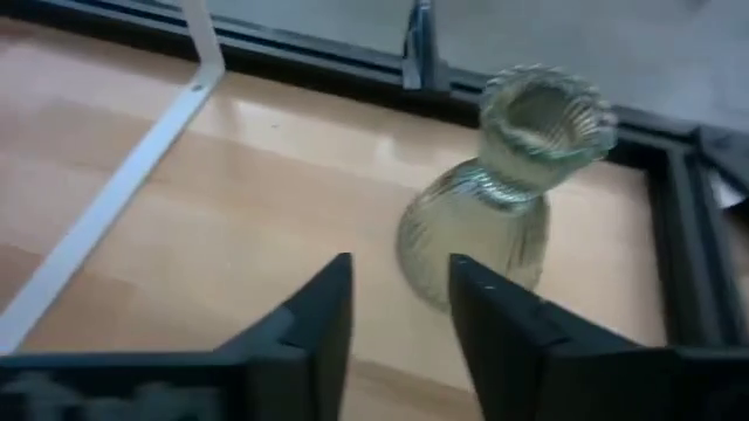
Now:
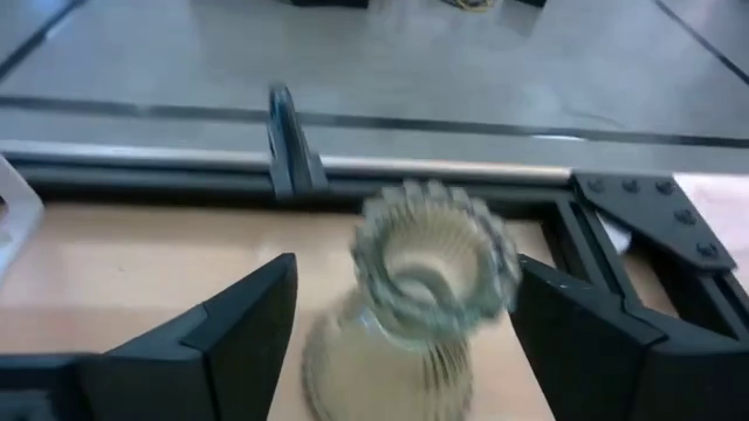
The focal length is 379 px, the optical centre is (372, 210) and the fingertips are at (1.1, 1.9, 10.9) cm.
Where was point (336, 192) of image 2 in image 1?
[455, 97]
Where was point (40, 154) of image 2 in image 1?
[226, 26]
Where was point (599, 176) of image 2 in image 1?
[730, 131]
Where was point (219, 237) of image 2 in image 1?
[351, 120]
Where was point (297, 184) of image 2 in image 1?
[426, 81]
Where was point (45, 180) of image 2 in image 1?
[228, 46]
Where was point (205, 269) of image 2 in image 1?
[338, 142]
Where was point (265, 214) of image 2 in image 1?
[391, 110]
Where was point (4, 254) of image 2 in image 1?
[197, 97]
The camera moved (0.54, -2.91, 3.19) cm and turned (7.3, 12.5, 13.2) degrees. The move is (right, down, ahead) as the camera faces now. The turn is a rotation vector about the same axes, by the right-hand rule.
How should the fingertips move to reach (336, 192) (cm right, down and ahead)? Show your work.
Match in image 1: (455, 97)
Lens distortion: small
Corrected for the turn = (455, 97) rotated by (-7.3, -12.5, -13.2) degrees = (349, 143)
Parallax in y = 143 − 192 = -49 px
Pixels from centre = 143 − 210 = -67 px
Depth = (focal length × move down − pixels from centre × move ahead) / parallax = (379 × (-2.91) − (-67) × 3.19) / (-49) = (-1102.89 − (-213.73)) / (-49) = -889.16 / (-49) = 18.1 cm
Right of the camera = (x − centre x) × depth / focal length = (336 − 372) × 18.1 / 379 = -1.7 cm
Down from the camera = (y − centre y) × depth / focal length = (192 − 210) × 18.1 / 379 = -0.9 cm
From the fingertips = (right, down, depth) − fingertips = (-1.7, -0.9, 18.1) − (1.1, 1.9, 10.9) = (-2.8, -2.8, 7.2) cm
Would the fingertips close on that exact spot? no
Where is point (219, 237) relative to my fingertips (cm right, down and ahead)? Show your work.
Match in image 1: (351, 120)
Lens distortion: small
Corrected for the turn = (351, 120) rotated by (-7.3, -12.5, -13.2) degrees = (252, 184)
Parallax in y = 184 − 237 = -53 px
Pixels from centre = 184 − 210 = -26 px
Depth = (focal length × move down − pixels from centre × move ahead) / parallax = (379 × (-2.91) − (-26) × 3.19) / (-53) = (-1102.89 − (-82.94)) / (-53) = -1019.95 / (-53) = 19.2 cm
Right of the camera = (x − centre x) × depth / focal length = (219 − 372) × 19.2 / 379 = -7.8 cm
Down from the camera = (y − centre y) × depth / focal length = (237 − 210) × 19.2 / 379 = 1.4 cm
From the fingertips = (right, down, depth) − fingertips = (-7.8, 1.4, 19.2) − (1.1, 1.9, 10.9) = (-8.9, -0.5, 8.3) cm
Would the fingertips close on that exact spot? no
